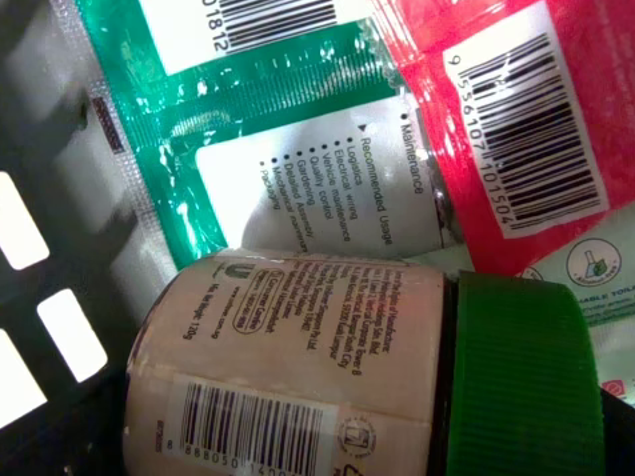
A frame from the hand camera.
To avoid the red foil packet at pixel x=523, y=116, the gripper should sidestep left.
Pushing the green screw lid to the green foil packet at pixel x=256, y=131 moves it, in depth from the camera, farther
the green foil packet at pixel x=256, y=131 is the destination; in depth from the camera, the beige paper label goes farther
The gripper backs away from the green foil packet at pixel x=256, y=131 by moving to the right.
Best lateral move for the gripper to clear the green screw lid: left.
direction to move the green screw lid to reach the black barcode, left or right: left
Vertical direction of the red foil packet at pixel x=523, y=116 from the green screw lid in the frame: up
